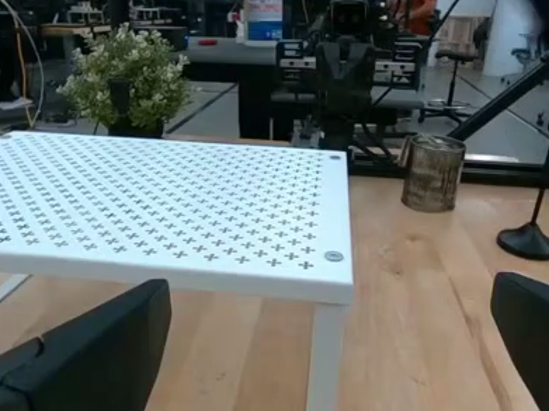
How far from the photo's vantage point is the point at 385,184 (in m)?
0.731

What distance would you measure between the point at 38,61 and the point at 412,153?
3382 millimetres

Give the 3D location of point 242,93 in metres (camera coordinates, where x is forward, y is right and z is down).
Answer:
(1.148, -0.080, -0.281)

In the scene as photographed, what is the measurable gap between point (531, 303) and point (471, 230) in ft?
1.763

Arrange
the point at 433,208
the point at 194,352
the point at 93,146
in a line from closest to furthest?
the point at 194,352, the point at 93,146, the point at 433,208

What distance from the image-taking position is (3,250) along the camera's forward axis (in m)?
0.236

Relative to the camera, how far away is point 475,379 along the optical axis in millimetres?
344

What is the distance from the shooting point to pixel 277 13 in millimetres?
1294

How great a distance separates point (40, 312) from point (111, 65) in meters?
0.384

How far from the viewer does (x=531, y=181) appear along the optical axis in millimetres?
748

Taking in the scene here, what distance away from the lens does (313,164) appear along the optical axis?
0.372m

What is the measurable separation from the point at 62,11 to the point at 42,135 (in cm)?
348.6

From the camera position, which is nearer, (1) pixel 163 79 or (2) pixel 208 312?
(2) pixel 208 312

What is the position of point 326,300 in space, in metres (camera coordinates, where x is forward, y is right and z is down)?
(0.219, 0.025, 0.046)

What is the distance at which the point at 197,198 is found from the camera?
0.305 meters

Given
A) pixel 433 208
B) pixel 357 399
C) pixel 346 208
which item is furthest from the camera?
pixel 433 208

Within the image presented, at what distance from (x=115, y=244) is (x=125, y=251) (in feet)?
0.033

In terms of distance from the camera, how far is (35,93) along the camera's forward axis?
345.5cm

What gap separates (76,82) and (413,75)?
0.476 metres

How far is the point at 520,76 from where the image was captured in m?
0.740

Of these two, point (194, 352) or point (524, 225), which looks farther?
point (524, 225)

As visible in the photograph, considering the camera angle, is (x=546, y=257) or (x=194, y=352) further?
(x=546, y=257)

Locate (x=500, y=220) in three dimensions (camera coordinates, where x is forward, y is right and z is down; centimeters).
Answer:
(61.6, 31.2, 2.1)
